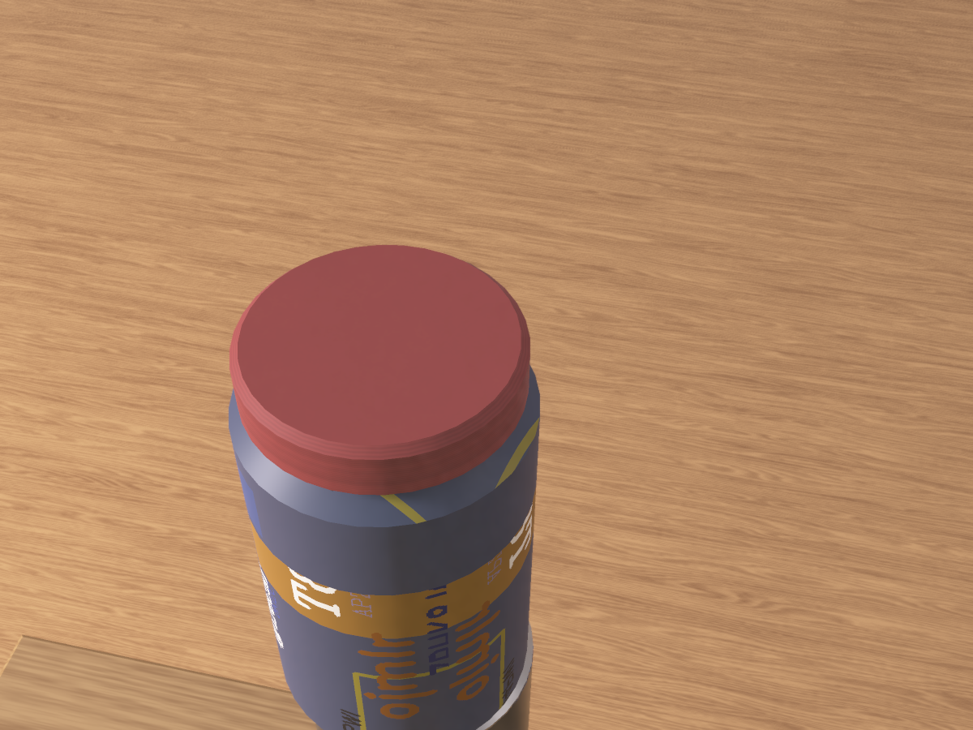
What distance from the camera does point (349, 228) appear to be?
1804 millimetres

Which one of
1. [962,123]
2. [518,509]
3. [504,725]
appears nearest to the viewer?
[518,509]

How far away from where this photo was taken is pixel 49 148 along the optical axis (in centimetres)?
193.8

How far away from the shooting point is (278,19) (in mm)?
2209

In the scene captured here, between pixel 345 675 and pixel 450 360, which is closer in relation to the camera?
pixel 450 360

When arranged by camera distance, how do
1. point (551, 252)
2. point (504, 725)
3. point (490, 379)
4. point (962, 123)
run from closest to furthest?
point (490, 379) < point (504, 725) < point (551, 252) < point (962, 123)

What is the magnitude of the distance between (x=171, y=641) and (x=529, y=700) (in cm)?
104.3

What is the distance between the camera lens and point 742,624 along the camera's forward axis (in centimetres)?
134.0

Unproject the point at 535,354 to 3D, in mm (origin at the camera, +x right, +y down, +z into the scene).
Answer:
(65, -15, 1626)

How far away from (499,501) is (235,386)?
2.37 inches

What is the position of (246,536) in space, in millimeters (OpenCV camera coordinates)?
(-279, 199, 1418)

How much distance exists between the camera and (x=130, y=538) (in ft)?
4.64

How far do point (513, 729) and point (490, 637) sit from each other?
0.227ft

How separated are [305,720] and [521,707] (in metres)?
0.18

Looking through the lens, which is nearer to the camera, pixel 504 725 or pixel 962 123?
pixel 504 725

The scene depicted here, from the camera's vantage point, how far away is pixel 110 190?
1864 mm

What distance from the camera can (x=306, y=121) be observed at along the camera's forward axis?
199.2 centimetres

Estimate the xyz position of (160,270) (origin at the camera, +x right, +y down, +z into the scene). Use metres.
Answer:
(-0.464, -0.135, 1.738)

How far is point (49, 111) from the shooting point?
200.7 centimetres

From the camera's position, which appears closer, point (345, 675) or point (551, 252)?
point (345, 675)

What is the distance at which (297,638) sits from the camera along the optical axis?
294mm

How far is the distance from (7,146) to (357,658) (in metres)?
1.86

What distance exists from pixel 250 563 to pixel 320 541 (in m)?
1.18
